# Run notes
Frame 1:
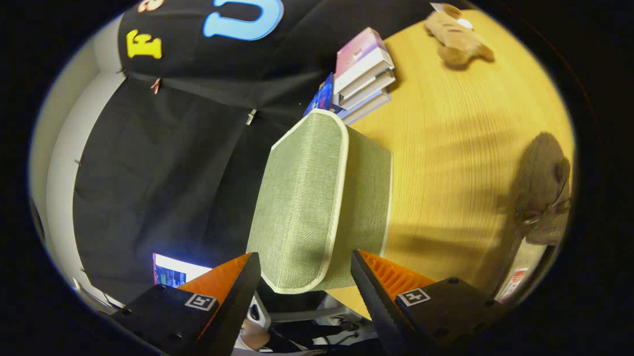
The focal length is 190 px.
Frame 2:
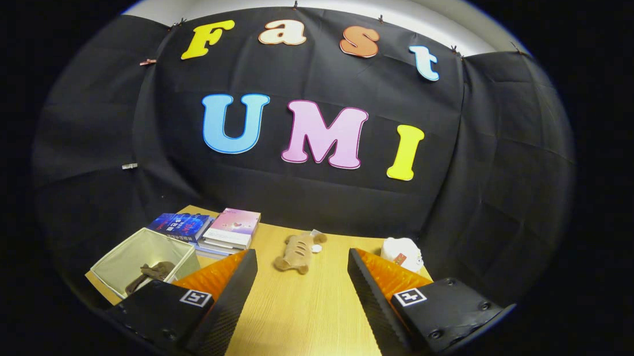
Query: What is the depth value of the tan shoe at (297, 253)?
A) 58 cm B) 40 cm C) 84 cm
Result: A
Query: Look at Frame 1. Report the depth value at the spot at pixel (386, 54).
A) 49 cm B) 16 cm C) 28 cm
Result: C
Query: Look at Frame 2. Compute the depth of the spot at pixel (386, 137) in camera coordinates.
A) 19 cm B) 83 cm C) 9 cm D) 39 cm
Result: B
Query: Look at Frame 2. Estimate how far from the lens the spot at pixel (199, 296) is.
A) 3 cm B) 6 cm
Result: B
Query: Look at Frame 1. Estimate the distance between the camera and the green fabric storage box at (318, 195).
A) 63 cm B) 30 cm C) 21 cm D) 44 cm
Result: C
